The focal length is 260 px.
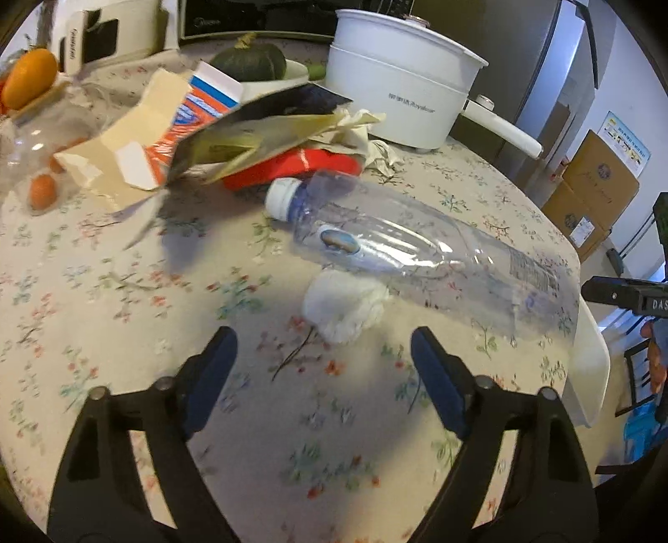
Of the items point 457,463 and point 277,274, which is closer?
point 457,463

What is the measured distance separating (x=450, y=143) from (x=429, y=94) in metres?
0.20

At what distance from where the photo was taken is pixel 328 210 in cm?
15.8

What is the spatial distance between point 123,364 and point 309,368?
112mm

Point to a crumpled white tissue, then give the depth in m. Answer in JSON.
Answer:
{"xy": [342, 307], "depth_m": 0.146}

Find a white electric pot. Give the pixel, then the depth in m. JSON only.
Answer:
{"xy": [396, 84], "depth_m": 0.244}

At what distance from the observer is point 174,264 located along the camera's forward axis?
0.15 meters

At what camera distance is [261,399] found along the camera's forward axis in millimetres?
118

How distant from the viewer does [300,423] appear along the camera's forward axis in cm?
11.4

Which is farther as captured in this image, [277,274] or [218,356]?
[277,274]

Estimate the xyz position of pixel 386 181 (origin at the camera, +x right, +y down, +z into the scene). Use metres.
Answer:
(0.069, -0.090, 0.264)

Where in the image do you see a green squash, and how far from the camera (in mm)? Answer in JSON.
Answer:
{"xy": [250, 63], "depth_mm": 211}

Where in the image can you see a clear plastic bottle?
(417, 250)

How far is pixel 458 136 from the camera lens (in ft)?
1.78

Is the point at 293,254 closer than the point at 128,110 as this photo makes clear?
Yes

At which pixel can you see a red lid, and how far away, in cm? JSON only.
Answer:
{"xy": [301, 167], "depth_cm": 16.0}

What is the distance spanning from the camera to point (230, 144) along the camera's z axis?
126mm

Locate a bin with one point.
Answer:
(588, 354)

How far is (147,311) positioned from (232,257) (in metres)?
0.07

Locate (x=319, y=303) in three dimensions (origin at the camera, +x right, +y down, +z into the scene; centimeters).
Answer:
(-0.2, 2.4, 15.1)

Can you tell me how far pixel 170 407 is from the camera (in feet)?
0.19

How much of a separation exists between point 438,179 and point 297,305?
0.25 metres

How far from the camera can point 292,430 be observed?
111mm
